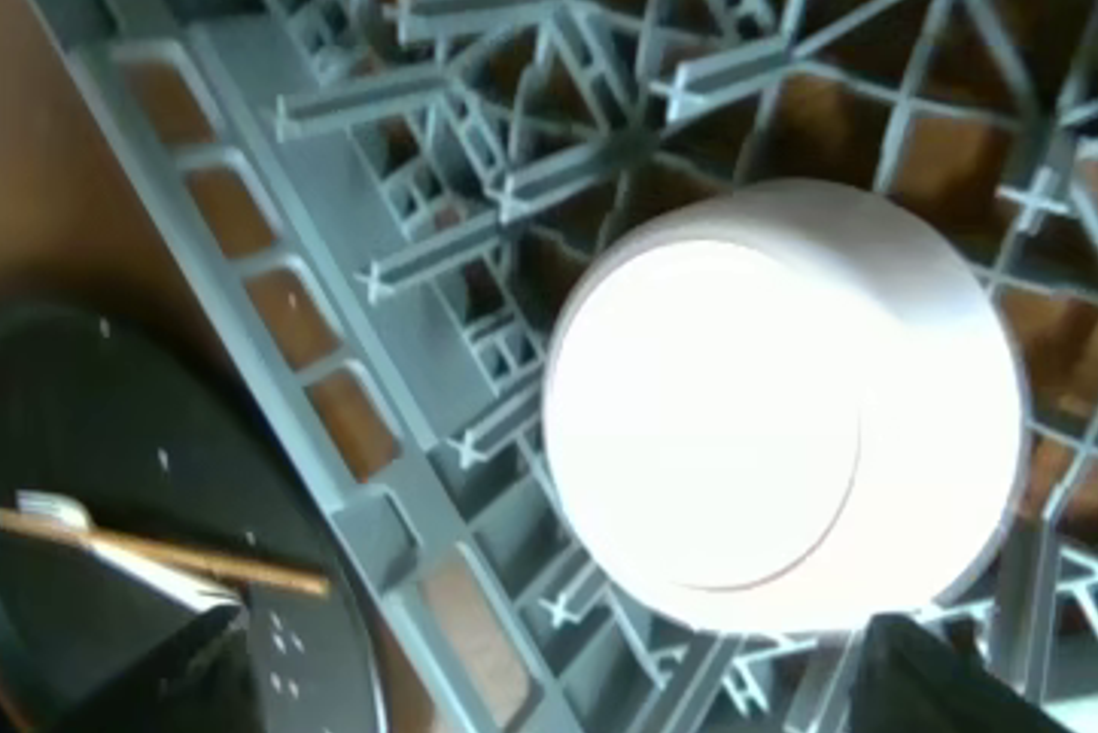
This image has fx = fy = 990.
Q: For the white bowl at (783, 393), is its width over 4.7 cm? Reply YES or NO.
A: YES
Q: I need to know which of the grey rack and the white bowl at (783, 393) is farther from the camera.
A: grey rack
